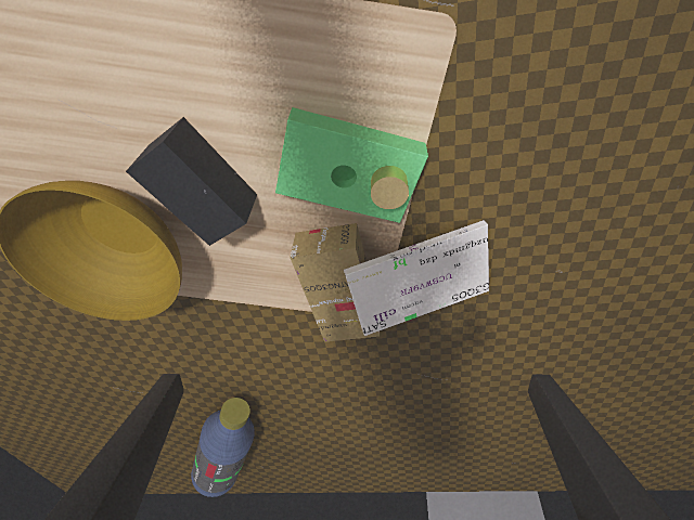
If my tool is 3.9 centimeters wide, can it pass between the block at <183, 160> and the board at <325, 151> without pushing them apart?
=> No
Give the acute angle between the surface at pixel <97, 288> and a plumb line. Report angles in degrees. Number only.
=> 32
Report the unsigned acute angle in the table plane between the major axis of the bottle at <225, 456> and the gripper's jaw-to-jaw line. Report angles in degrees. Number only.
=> 70
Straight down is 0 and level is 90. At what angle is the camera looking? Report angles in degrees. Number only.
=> 41
